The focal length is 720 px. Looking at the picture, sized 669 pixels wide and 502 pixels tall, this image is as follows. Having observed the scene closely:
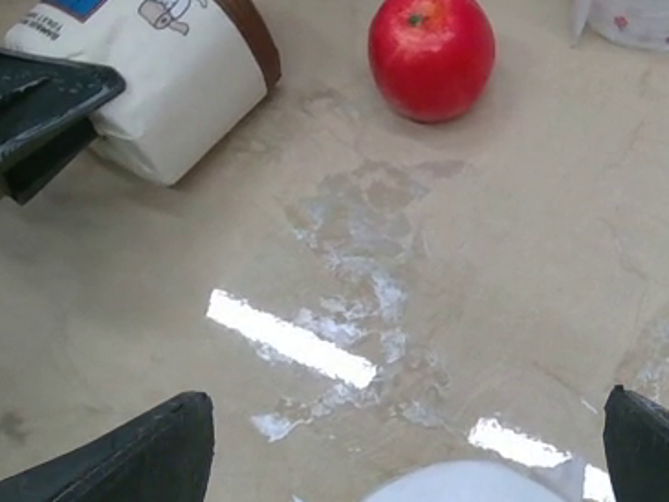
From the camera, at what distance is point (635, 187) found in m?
0.425

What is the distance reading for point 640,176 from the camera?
42.7 cm

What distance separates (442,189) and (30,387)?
279mm

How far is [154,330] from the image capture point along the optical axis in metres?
0.449

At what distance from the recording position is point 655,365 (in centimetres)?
37.9

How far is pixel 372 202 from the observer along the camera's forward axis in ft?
1.496

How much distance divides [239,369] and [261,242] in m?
0.082

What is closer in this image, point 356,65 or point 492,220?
point 492,220

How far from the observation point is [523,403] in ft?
1.263

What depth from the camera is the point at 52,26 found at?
1.367ft

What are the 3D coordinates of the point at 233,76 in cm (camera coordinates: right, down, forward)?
(-5.9, -10.3, 45.0)

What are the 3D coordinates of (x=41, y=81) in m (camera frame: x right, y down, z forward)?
(-0.147, -0.085, 0.389)

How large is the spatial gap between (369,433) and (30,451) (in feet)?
0.661

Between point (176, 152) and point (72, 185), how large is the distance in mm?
105

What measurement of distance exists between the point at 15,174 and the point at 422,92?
23.2cm

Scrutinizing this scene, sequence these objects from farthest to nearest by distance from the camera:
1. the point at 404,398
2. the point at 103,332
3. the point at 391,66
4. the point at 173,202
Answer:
the point at 173,202
the point at 103,332
the point at 391,66
the point at 404,398

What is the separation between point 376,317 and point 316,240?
0.211ft

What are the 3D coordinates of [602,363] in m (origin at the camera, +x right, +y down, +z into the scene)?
(0.149, 0.062, 0.385)

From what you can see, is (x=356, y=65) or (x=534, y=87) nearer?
(x=534, y=87)

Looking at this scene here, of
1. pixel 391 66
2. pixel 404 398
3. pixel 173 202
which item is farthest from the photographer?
pixel 173 202

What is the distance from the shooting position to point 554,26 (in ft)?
1.592

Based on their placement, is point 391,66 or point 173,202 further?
point 173,202

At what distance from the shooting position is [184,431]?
0.431ft
